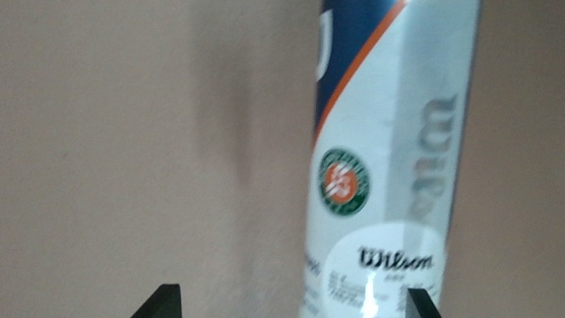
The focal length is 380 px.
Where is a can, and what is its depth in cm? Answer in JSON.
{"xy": [399, 18], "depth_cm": 14.7}
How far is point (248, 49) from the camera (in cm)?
21.8
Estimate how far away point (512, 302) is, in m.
0.258
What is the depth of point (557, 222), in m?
0.247
